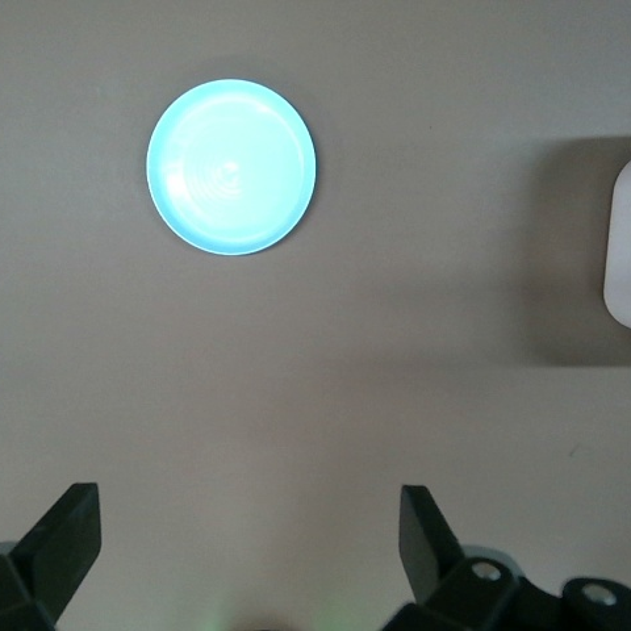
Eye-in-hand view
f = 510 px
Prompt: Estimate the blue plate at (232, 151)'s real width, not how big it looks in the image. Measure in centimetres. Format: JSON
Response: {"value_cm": 18.3}

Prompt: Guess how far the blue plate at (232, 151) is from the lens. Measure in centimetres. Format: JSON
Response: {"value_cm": 55.8}

